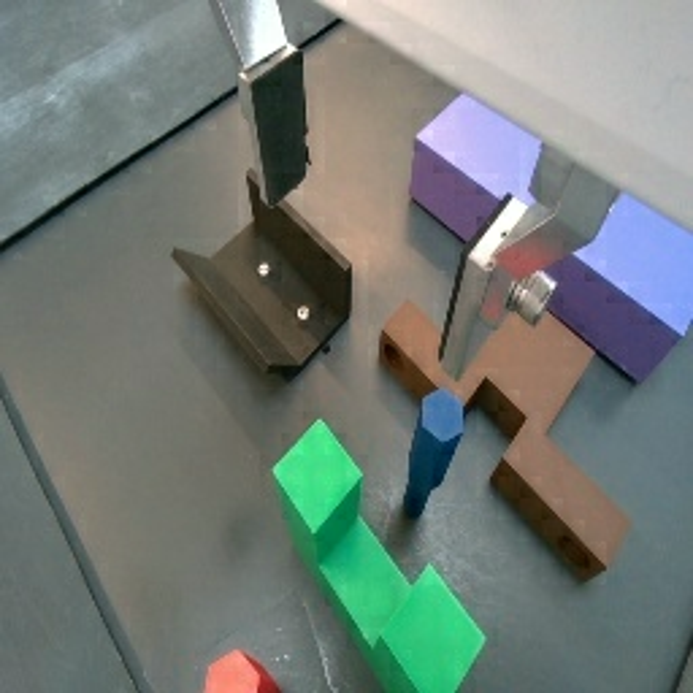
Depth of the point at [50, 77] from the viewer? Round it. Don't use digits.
Forty centimetres.
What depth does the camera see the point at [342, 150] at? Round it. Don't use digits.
Forty-five centimetres.
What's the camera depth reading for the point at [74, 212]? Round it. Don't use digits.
Forty-one centimetres.
